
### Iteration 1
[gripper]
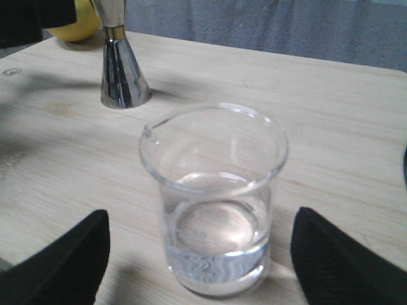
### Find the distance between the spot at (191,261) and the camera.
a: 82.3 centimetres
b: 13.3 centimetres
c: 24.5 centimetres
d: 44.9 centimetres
b


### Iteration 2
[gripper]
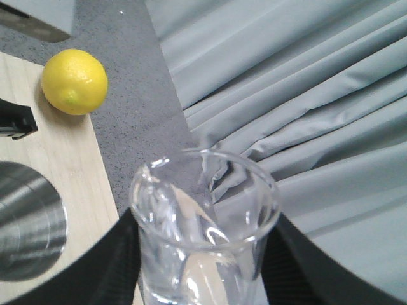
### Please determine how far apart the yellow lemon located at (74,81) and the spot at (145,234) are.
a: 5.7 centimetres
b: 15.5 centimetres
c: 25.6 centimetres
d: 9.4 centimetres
c

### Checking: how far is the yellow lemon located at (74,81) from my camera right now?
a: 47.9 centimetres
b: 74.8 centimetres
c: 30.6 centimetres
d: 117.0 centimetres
c

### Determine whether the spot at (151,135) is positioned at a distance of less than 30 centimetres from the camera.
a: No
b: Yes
a


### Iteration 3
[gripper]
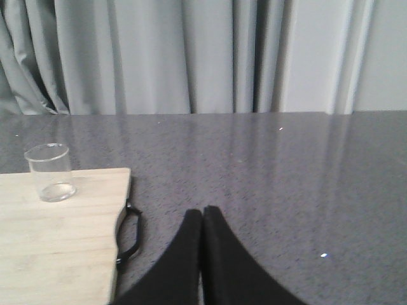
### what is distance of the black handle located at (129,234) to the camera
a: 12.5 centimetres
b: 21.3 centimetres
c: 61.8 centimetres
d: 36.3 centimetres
d

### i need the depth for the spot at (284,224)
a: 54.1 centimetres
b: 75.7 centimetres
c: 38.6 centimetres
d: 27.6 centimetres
c

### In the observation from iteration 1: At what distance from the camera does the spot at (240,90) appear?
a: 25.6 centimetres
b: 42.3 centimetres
a

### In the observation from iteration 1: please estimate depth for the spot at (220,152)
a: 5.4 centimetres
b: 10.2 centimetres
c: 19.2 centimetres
c

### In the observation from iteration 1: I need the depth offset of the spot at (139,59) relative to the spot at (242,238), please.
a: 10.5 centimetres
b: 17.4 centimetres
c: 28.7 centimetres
b

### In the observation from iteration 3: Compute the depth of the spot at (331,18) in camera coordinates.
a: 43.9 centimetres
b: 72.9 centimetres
b

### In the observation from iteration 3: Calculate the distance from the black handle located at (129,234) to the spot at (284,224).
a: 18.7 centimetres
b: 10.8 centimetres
a

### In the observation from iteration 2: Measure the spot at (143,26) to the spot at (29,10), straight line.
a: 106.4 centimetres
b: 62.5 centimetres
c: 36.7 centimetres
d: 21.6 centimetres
b

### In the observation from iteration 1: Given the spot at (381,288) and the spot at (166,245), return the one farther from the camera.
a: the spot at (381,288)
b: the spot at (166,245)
b

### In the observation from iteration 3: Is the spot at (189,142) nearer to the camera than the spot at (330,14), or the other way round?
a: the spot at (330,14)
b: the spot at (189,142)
b

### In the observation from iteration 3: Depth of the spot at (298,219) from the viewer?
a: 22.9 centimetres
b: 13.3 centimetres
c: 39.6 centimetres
c

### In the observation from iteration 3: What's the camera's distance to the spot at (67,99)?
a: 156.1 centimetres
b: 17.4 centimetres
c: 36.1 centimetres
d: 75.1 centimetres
d

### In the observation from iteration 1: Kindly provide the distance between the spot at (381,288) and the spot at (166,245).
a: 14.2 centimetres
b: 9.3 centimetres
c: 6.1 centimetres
b

